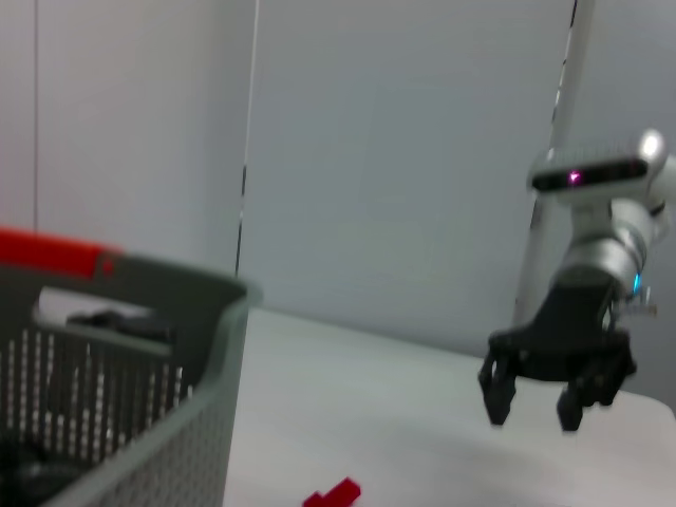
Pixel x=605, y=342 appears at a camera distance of 468 millimetres.
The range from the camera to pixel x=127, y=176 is 654 millimetres.
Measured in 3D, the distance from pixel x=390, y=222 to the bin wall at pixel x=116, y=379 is 501 millimetres.
